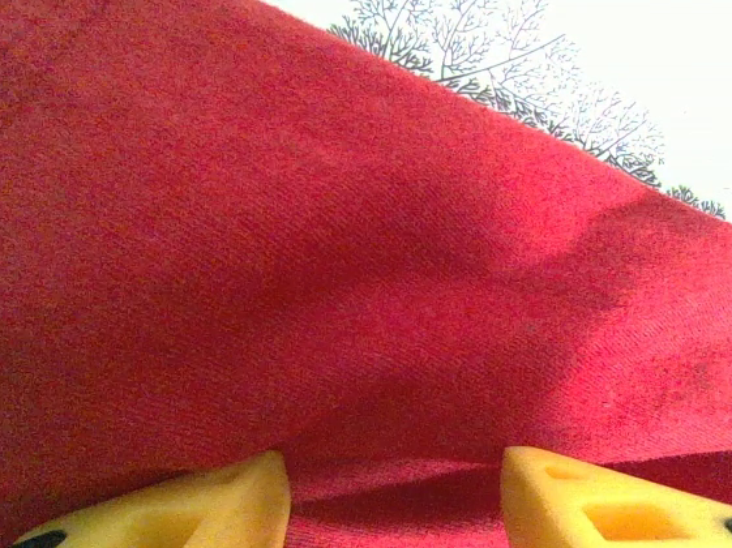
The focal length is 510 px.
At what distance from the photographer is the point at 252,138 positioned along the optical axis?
0.283 ft

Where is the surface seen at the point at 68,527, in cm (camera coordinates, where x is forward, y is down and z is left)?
(6.6, 3.3, 3.9)

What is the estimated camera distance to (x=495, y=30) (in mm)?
114

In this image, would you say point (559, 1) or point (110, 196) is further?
point (559, 1)

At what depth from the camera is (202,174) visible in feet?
0.27

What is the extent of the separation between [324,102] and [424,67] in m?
0.03

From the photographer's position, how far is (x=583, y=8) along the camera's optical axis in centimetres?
12.3

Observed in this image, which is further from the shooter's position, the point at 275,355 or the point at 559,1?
the point at 559,1

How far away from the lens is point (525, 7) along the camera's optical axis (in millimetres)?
117

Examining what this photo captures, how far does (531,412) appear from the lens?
0.10 metres

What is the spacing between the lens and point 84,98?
85 mm

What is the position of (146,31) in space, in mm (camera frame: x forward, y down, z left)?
(88, -41, 37)

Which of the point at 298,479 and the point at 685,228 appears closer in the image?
the point at 298,479

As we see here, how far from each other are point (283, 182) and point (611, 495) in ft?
0.23

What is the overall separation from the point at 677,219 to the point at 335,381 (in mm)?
87

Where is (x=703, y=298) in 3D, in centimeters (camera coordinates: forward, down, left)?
(11.3, 0.6, -7.8)

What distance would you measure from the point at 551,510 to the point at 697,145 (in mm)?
114

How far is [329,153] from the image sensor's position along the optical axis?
3.48 inches

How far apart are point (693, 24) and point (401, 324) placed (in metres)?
0.12

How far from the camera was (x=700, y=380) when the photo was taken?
11.5cm
